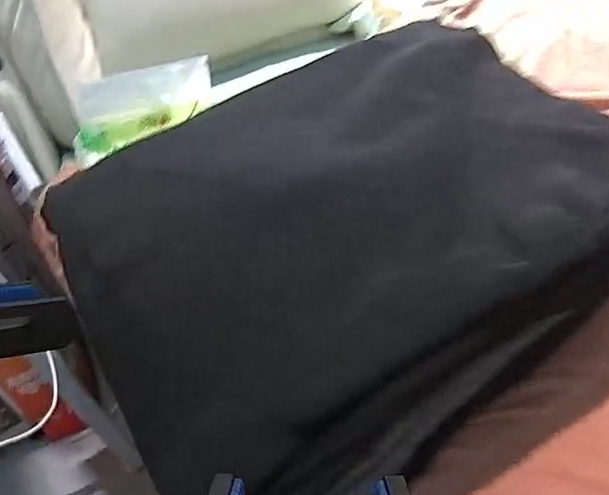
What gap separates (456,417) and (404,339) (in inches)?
2.32

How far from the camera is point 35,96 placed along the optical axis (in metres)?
0.485

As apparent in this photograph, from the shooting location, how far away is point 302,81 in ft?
1.076

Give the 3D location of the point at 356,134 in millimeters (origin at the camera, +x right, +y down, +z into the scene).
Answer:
(26, -59, 276)

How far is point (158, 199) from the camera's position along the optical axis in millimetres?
255

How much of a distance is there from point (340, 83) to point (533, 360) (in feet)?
0.635

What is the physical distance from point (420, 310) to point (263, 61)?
50.5 cm

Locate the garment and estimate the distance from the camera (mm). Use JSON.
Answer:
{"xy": [356, 240], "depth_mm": 226}

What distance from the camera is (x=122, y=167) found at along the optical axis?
0.918ft

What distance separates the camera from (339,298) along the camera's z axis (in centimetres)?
21.0

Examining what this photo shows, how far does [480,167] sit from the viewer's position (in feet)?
0.820

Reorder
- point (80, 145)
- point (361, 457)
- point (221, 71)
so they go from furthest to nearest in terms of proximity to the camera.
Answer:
point (221, 71) → point (80, 145) → point (361, 457)

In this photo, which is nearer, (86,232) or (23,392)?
(86,232)

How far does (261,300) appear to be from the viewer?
8.41 inches

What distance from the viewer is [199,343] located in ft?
0.680

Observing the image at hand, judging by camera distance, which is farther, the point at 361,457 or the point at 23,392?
the point at 23,392

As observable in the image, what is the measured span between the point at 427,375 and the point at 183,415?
0.304 ft

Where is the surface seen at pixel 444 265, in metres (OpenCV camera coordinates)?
(0.056, 0.006, 0.213)
